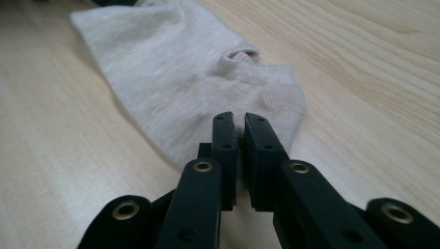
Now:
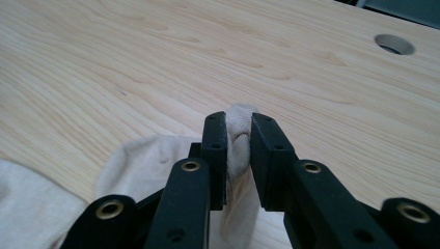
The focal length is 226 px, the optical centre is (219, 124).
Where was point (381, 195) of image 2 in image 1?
out of view
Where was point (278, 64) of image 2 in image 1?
out of view
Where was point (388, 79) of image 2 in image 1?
out of view
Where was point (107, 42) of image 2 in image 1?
out of view
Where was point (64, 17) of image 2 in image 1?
out of view
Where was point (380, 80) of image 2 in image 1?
out of view
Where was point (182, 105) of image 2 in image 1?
out of view
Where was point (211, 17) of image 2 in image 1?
out of view
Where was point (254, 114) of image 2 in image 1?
on the gripper
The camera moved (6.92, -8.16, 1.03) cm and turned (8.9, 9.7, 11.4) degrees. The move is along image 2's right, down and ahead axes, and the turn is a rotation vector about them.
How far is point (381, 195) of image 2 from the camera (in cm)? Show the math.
Match in image 1: out of view, so can't triangulate
Depth ~ 16.1 cm
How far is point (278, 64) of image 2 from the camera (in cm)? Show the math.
Match in image 1: out of view, so can't triangulate
Depth ~ 25.3 cm
